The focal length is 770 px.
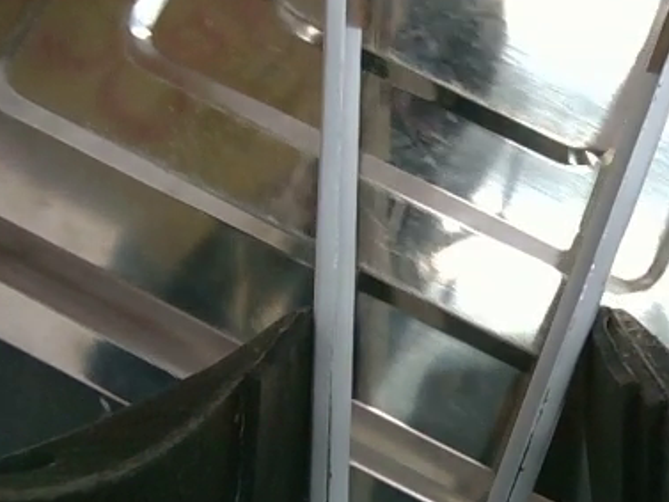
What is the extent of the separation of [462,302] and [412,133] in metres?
0.038

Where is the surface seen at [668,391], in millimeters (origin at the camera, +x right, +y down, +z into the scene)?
(42, 18, 93)

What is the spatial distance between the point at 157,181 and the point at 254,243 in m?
0.026

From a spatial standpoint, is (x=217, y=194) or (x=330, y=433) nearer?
(x=330, y=433)

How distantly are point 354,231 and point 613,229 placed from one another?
54 millimetres

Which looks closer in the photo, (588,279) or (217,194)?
(588,279)

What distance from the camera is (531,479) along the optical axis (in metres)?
0.150

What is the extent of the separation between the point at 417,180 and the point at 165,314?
0.197 ft

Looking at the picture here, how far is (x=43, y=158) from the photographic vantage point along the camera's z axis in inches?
7.17

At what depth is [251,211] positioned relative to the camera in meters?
0.172

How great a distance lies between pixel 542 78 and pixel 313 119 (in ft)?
0.168

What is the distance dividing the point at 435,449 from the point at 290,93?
3.27 inches

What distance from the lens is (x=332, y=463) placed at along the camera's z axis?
5.98 inches

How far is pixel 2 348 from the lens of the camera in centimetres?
18.0

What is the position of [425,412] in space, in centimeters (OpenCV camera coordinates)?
(1.9, 3.3, 16.0)

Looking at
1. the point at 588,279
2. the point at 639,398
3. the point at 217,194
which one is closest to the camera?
the point at 639,398

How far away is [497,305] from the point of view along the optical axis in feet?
0.525

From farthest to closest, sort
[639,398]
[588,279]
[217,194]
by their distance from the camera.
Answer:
[217,194] → [588,279] → [639,398]

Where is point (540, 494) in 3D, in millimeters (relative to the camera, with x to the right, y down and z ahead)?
(42, 50, 153)

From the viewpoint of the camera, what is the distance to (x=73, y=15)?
0.186 metres

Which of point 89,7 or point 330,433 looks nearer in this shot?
point 330,433

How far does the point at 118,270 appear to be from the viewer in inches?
6.89

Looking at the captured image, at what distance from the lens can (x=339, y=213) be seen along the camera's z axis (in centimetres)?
16.5
